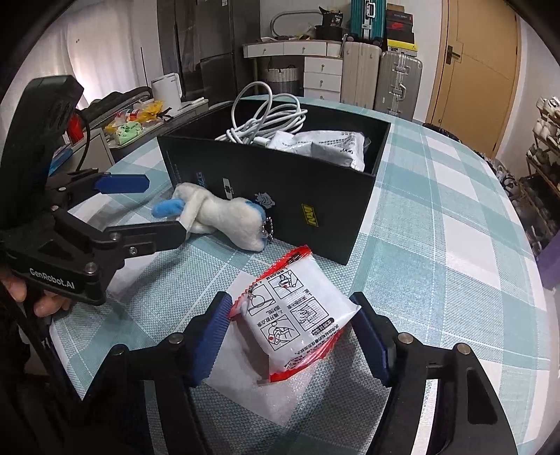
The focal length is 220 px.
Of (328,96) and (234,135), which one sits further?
(328,96)

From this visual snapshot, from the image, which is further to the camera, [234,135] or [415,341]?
[234,135]

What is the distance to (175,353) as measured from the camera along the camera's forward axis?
0.216 ft

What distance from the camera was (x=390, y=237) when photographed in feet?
0.551

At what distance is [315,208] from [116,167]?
0.374m

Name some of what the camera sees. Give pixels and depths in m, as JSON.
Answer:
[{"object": "glossy red-and-white packet", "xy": [298, 322], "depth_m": 0.095}, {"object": "rigid black cardboard box", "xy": [315, 207], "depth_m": 0.125}]

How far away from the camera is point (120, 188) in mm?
157

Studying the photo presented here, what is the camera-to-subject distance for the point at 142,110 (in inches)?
26.73

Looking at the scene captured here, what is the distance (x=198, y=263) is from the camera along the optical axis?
0.490 ft

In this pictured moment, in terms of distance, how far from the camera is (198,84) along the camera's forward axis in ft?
6.325

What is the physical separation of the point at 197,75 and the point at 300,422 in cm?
296.5

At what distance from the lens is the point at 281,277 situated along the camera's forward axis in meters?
0.112

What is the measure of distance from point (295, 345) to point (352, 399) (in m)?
0.051

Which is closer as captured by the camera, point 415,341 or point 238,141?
point 415,341

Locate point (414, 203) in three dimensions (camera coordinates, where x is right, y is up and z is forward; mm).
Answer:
(132, 41, 200)

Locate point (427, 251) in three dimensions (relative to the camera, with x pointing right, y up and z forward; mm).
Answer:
(117, -8, 158)

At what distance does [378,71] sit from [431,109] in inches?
31.48

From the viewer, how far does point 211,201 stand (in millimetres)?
146
